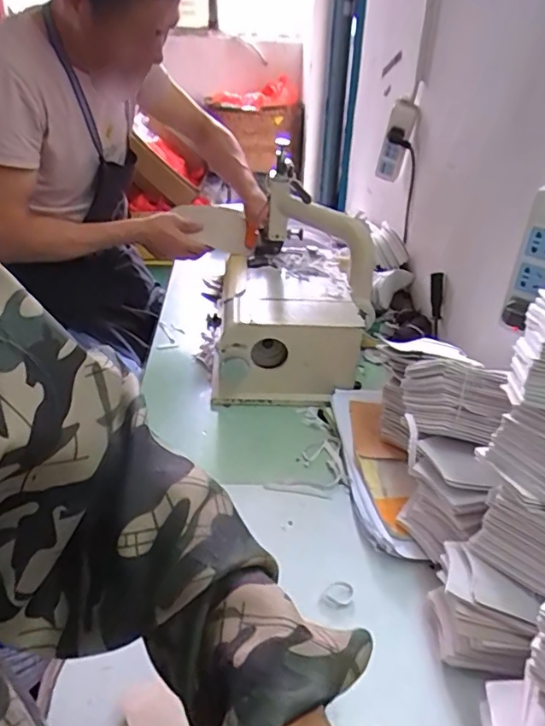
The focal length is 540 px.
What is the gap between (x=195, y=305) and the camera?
143.5 centimetres

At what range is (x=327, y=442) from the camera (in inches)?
31.02

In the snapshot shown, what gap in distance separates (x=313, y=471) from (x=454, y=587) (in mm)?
271

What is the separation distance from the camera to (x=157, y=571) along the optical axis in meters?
0.297

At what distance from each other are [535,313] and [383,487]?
12.25 inches

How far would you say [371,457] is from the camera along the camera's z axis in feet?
2.383

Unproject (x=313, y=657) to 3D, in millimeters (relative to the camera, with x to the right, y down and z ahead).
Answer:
(19, 138, 252)

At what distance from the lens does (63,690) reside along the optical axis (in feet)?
1.593

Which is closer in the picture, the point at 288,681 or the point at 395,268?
the point at 288,681

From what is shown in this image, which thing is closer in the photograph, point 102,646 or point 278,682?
point 278,682

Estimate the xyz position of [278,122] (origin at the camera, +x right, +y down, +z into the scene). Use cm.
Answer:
(3.3, -122.3, 273.7)

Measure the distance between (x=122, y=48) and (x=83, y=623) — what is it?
826 mm

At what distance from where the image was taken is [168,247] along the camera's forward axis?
1010 mm

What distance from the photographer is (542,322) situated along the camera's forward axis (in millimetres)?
438

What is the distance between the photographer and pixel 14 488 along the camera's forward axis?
29.1cm

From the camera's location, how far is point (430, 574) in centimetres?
60.9

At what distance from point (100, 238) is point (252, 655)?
839 mm

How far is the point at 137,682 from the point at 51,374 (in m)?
0.347

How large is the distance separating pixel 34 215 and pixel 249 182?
1.318 ft

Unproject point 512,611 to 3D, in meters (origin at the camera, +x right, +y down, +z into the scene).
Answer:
(0.216, 0.223, 0.483)

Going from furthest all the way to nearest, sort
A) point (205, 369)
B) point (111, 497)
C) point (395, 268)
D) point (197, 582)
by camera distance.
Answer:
point (395, 268)
point (205, 369)
point (111, 497)
point (197, 582)

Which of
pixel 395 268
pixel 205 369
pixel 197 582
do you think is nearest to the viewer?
pixel 197 582

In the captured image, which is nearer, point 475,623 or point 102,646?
point 102,646
